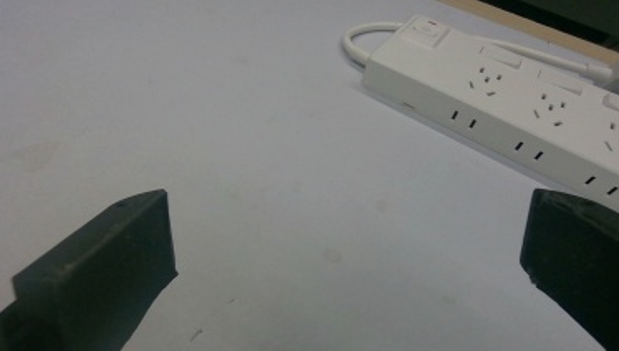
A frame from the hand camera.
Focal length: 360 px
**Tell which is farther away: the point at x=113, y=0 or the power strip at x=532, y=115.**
The point at x=113, y=0.

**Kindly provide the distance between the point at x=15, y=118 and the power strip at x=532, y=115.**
Approximately 31.7 cm.

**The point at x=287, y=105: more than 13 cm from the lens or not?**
Yes.

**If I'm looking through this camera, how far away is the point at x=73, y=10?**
Approximately 29.4 cm.

